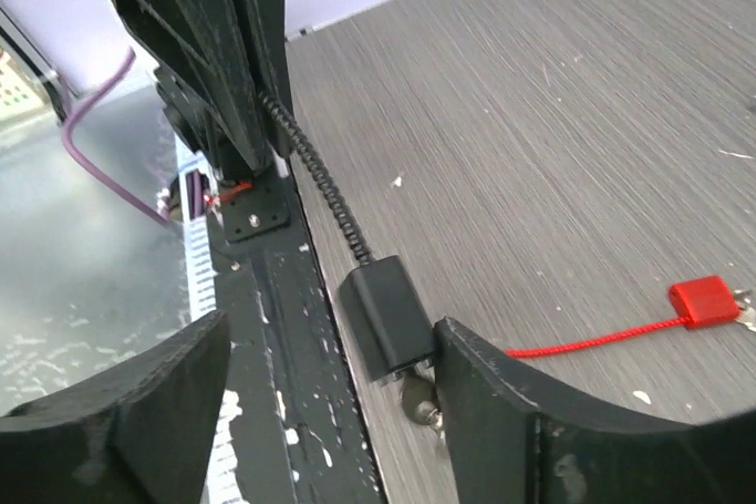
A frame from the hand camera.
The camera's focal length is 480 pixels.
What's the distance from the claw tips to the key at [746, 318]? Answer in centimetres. Roughly 34.7cm.
